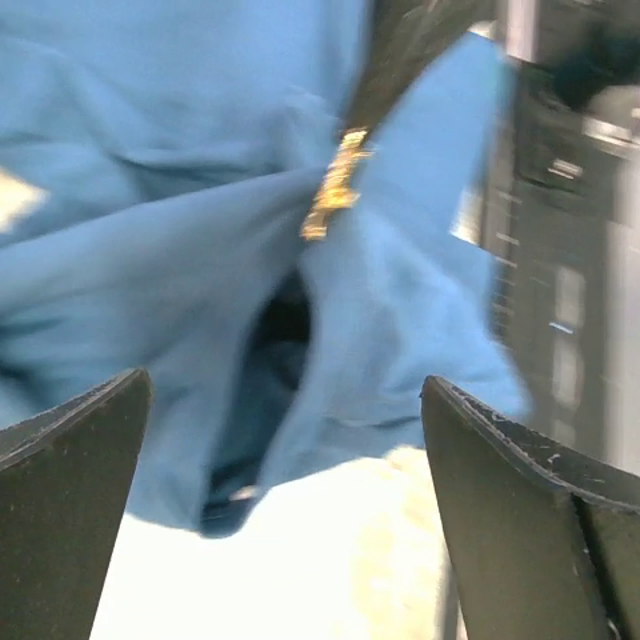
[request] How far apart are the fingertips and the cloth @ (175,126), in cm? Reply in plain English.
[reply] Distance from the fingertips to the cloth: 29.0 centimeters.
